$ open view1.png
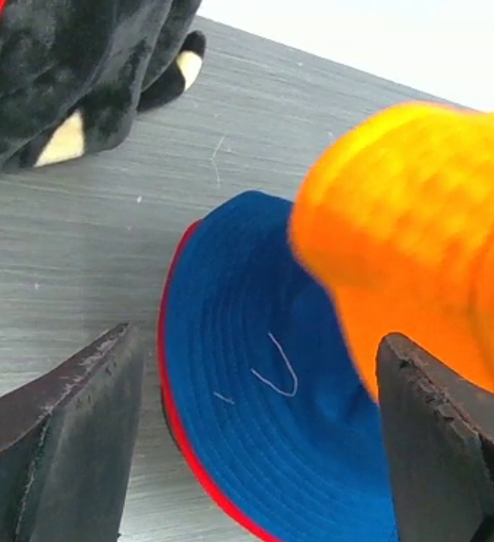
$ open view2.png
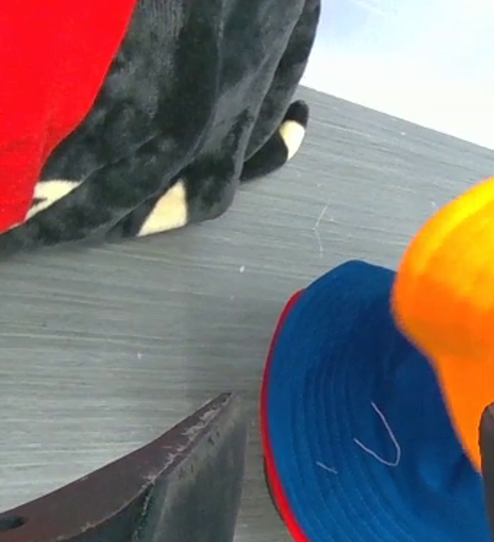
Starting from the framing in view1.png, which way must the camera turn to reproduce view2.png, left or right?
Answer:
Left.
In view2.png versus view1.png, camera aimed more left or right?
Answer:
Left.
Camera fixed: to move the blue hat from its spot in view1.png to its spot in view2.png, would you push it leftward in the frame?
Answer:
No.
